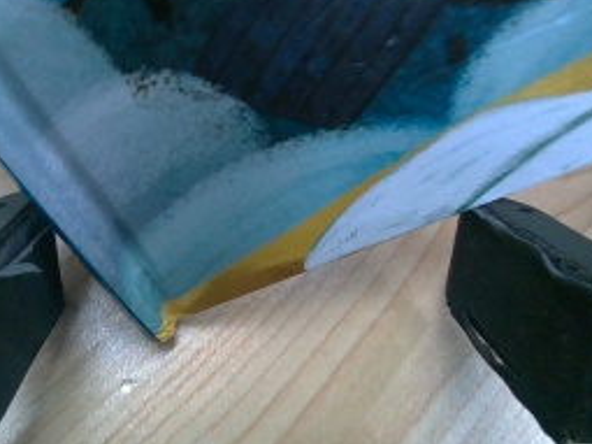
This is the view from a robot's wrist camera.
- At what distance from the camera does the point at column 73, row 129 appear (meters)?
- roughly 0.074 m
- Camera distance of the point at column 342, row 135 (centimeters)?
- roughly 8.3 cm
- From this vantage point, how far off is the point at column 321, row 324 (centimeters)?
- roughly 10.7 cm
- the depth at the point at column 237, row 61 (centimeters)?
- roughly 7.3 cm
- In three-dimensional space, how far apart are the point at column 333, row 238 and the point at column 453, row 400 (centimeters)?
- roughly 4.3 cm
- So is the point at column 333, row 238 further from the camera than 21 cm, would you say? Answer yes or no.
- no
